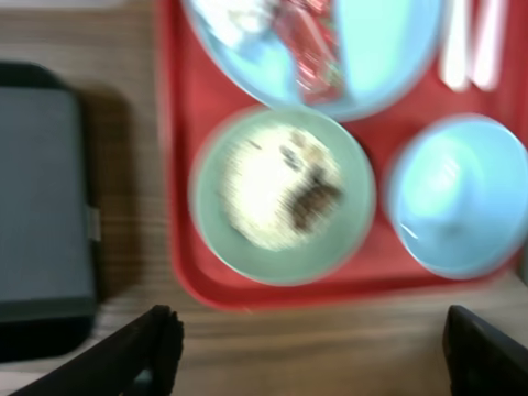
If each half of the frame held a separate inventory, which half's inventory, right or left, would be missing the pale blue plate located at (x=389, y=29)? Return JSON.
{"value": "left"}

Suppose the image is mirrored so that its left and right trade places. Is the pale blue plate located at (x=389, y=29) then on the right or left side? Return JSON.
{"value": "left"}

